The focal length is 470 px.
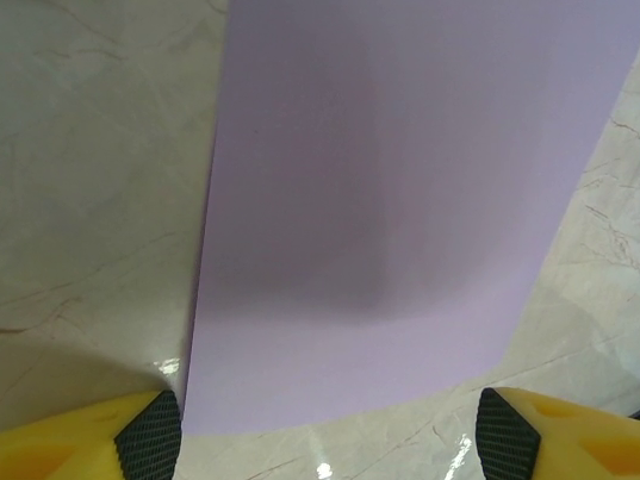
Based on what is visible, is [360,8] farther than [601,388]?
No

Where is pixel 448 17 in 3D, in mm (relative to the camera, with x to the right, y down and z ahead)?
(22, -39, 81)

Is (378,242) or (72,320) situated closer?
(72,320)

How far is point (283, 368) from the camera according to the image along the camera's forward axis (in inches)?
4.14

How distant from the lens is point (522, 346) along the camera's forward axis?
0.163 metres

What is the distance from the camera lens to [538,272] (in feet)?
0.468

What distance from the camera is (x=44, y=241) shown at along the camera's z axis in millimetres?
66

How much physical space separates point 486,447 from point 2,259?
87 mm

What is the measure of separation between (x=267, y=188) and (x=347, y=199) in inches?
0.68

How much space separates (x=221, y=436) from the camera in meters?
0.106

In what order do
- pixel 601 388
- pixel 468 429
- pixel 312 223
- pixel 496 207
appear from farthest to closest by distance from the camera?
pixel 601 388
pixel 468 429
pixel 496 207
pixel 312 223

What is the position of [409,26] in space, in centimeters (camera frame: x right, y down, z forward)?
(1.5, -3.6, 7.8)

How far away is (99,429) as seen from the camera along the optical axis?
0.238 ft

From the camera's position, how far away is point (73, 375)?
0.258 feet

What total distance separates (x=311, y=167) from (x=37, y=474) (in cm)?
6.3

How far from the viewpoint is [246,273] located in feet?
0.284

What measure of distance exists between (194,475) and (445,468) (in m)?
0.115

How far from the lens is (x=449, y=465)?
0.184 m

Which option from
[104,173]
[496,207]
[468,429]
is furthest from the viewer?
[468,429]

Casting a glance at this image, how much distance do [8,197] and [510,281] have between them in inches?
4.91

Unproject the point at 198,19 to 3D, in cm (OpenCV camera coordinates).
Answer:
(-1.6, -2.9, 6.1)

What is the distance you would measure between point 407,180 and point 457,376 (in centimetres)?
8.2

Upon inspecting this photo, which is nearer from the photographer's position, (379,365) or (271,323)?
(271,323)
